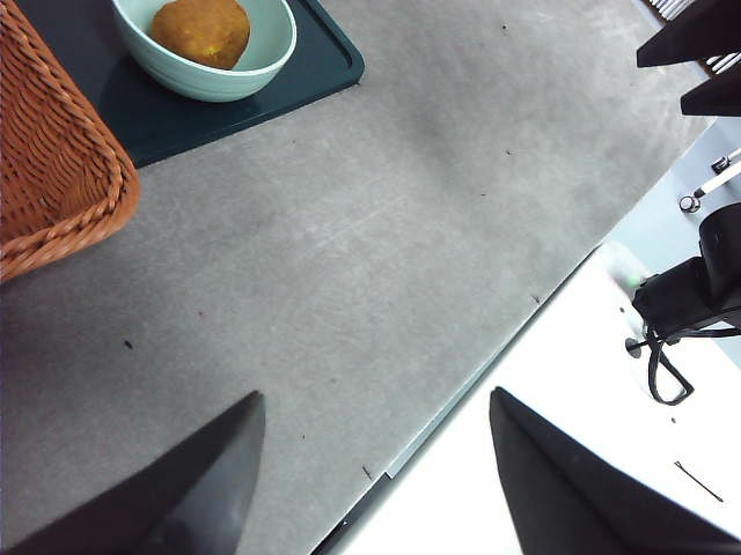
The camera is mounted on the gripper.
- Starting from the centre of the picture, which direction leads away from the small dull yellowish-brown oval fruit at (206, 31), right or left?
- right
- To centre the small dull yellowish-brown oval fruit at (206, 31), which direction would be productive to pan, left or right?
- left
